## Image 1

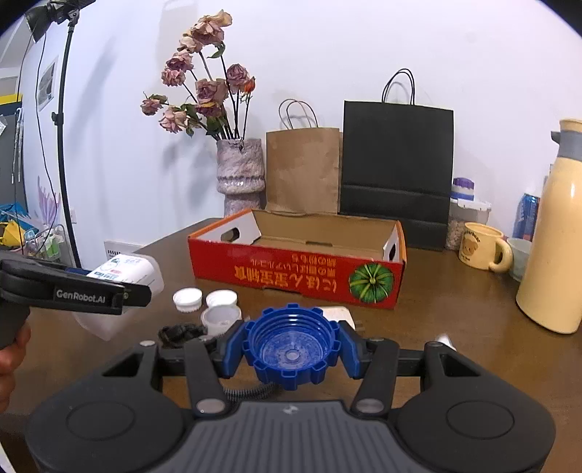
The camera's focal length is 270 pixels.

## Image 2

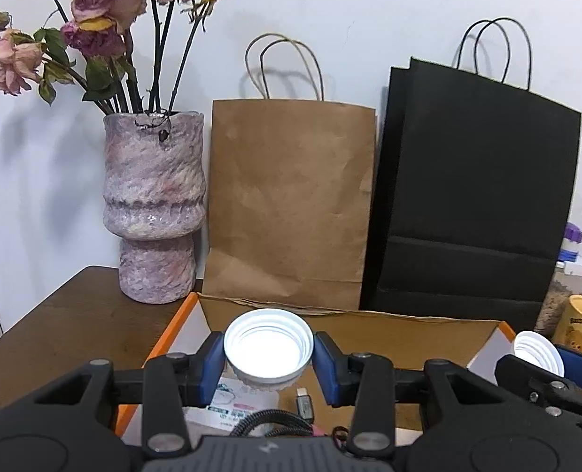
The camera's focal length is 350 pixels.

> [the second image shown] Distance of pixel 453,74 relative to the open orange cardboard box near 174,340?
It's about 38.7 cm.
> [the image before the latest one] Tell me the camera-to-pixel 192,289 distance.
That's 37.0 cm.
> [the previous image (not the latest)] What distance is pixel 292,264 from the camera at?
That's 36.9 cm.
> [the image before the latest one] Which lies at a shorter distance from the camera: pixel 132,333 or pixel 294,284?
That's pixel 132,333.
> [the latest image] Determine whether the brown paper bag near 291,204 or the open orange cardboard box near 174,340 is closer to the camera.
Going with the open orange cardboard box.
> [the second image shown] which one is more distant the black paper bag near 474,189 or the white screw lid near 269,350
The black paper bag, I'd say.
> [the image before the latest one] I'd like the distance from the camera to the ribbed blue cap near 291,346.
The camera is 13.6 cm from the ribbed blue cap near 291,346.
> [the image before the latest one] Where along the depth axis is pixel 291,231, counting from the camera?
60.2 cm.
